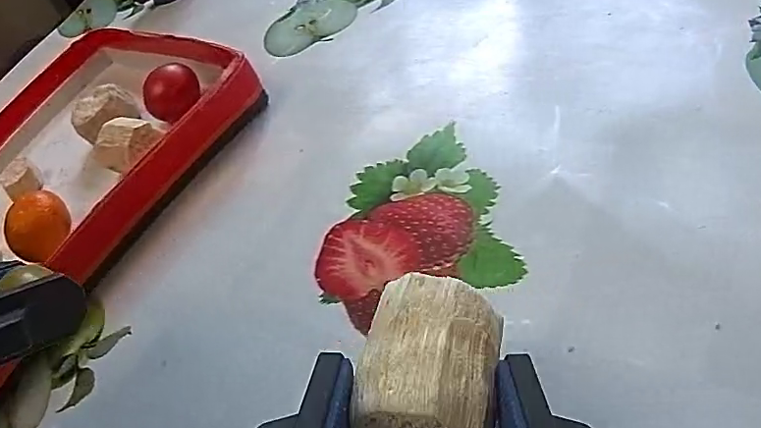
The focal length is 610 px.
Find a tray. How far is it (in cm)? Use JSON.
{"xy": [169, 149], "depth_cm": 24.9}
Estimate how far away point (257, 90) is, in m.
0.283
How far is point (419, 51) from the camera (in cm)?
28.5
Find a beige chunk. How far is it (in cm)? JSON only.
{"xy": [427, 386], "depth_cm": 10.9}
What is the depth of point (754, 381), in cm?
14.4
